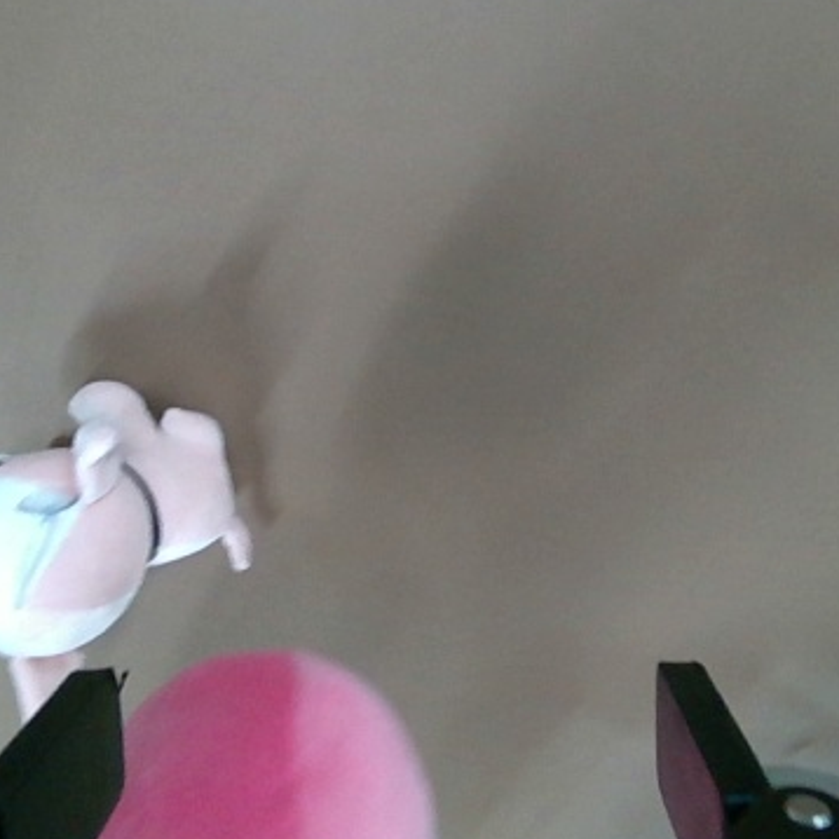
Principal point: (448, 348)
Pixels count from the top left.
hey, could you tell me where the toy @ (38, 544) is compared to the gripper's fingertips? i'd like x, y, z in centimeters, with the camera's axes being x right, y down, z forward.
-18.0, 3.2, 25.7

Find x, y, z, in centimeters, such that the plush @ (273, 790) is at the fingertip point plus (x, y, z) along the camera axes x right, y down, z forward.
-4.7, 8.5, 13.1

